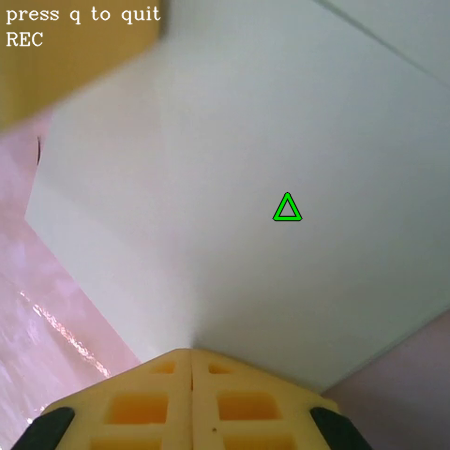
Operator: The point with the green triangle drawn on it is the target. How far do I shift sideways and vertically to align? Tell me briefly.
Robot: Approximately 16 mm right and 47 mm up.
